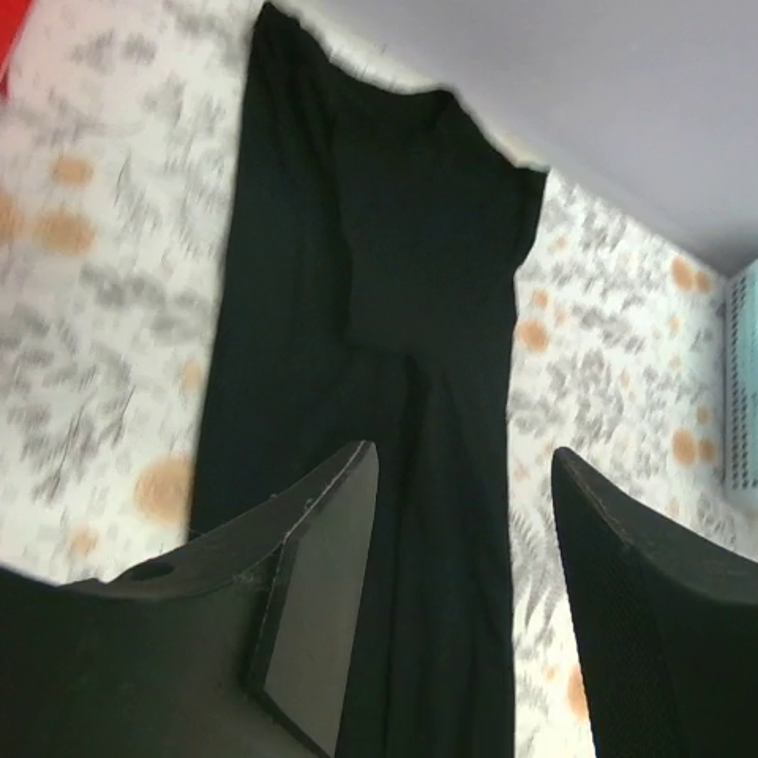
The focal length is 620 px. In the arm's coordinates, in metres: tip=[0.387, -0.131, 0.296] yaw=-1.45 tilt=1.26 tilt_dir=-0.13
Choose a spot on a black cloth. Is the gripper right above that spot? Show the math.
Black cloth: pixel (384, 225)
Where the gripper would land: (177, 522)
Error right in the picture: about 0.111 m
Error up in the picture: about 0.222 m
Picture right, in the arm's axes = (cos(yaw), sin(yaw)) = (cos(-1.45), sin(-1.45)) = (0.121, -0.993)
Picture up, in the arm's axes = (-sin(yaw), cos(yaw)) = (0.993, 0.121)
Move = error right * picture right + error up * picture up = 0.111 * (0.121, -0.993) + 0.222 * (0.993, 0.121) = (0.234, -0.083) m
Goal = tip + move = (0.387, -0.131) + (0.234, -0.083) = (0.621, -0.214) m
Distance to move = sqrt(0.234^2 + (-0.083)^2) = 0.248 m
Lined up (within 0.02 m)? 0.248 >= 0.02, so no
